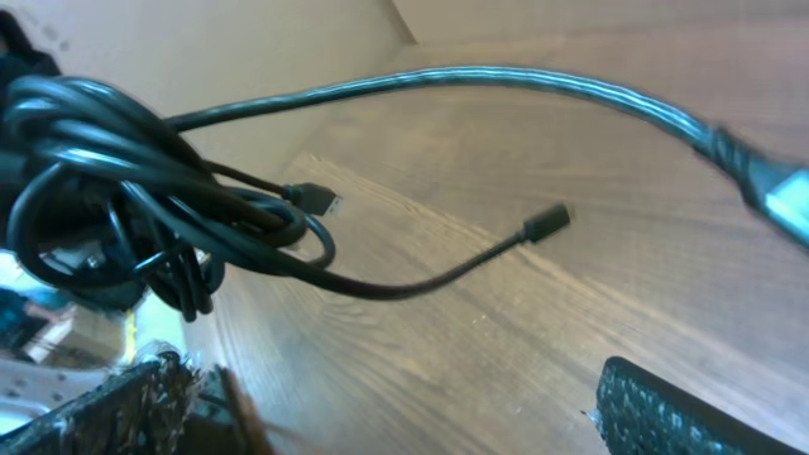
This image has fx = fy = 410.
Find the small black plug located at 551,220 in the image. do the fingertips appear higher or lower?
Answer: lower
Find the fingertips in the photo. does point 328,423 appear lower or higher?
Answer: lower
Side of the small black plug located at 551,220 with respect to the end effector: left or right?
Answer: right
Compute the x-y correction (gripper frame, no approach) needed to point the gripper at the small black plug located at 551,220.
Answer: right: 16.1 centimeters and down: 10.9 centimeters
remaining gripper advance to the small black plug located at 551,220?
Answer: about 33.6 centimeters
